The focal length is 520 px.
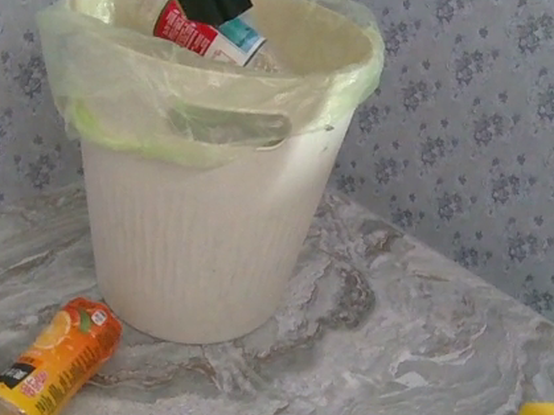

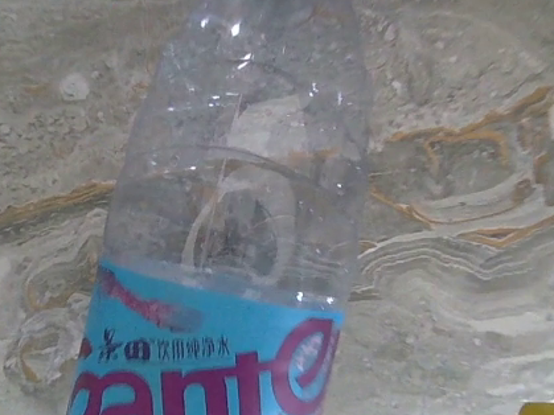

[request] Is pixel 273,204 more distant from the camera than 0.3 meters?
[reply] no
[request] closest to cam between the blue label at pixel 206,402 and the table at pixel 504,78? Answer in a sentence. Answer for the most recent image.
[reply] The blue label is closer to the camera.
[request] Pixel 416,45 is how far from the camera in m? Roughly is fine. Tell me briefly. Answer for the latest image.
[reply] 0.19 meters.
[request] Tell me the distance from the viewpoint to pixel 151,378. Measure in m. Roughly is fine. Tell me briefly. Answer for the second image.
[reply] Around 0.11 meters.
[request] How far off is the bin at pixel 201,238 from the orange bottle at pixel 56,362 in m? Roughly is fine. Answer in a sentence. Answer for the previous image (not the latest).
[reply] The distance is about 0.16 meters.
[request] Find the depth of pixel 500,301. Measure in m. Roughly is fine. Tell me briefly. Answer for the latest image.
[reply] 0.19 meters from the camera.
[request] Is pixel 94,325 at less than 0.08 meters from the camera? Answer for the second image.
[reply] no
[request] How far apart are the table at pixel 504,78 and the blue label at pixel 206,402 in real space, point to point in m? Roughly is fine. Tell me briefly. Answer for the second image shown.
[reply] About 0.15 meters apart.
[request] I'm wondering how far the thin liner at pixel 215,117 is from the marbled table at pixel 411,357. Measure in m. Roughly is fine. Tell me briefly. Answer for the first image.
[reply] Somewhere around 0.37 meters.
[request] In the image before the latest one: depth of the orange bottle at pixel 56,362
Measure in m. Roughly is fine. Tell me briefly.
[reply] 0.41 meters, roughly.
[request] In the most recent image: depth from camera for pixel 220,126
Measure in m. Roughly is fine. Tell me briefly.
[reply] Estimated at 0.14 meters.
